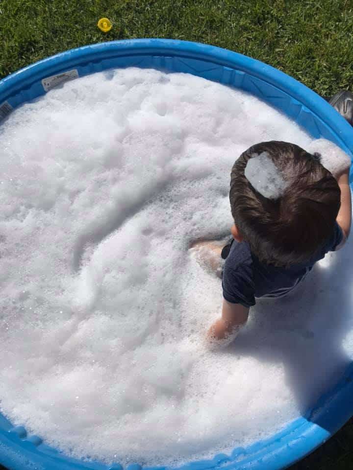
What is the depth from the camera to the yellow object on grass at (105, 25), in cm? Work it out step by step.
Edge pixels: (105, 17), (105, 33)
Physical size across the line of sight ≈ 6.8 cm
Size in pixels = 33 - 17 = 16 px
Focal length ≈ 460 px
Distance from the camera = focal length * physical size / size in pixels = 460 * 6.8 / 16 = 195.5 cm
